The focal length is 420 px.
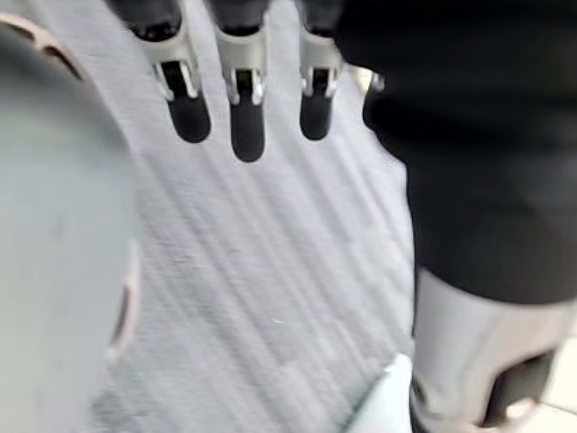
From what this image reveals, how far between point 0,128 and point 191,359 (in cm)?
52.4

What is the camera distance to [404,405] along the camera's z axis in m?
0.67

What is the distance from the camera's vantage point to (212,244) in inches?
24.37

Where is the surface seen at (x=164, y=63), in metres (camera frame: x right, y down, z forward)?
(-0.045, -0.056, 0.157)

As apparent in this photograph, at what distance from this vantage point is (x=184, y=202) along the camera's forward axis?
601 millimetres

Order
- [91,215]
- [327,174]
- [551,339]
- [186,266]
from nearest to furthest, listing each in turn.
[551,339], [91,215], [186,266], [327,174]

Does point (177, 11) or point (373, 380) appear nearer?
point (177, 11)

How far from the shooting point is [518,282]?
6.6 cm

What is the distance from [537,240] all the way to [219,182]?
0.59 metres

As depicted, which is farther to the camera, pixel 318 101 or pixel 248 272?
pixel 248 272

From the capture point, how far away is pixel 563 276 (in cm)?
6.3

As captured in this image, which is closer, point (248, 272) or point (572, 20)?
point (572, 20)

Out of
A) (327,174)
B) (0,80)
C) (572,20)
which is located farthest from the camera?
(327,174)

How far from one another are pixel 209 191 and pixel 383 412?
1.465 feet

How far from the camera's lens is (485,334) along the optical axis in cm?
7.3

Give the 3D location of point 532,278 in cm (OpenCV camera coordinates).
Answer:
(3.7, 0.9, 6.5)

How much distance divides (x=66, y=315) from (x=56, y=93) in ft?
0.24

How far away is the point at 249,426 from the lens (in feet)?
2.05

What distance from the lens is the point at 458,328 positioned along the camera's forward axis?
0.248 feet

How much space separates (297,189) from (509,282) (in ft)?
2.12

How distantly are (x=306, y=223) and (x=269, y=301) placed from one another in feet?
0.48

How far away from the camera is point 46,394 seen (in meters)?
0.13

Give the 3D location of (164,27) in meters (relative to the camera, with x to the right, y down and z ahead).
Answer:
(-0.040, -0.061, 0.138)
